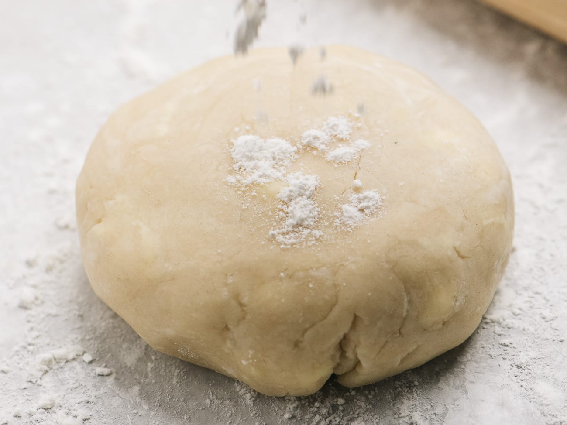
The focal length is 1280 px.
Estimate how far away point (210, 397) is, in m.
0.376
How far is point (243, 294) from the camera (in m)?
0.355
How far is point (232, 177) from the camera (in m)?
0.370
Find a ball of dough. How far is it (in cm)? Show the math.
Position in the image: (298, 217)
Edge pixels: (77, 209), (511, 224)
Size in the image = sqrt((511 - 77)^2 + (224 - 209)^2) = 434 px
Actual size ≈ 12.5 cm
Depth = focal length * actual size / size in the image = 1280 * 12.5 / 434 = 36.9 cm
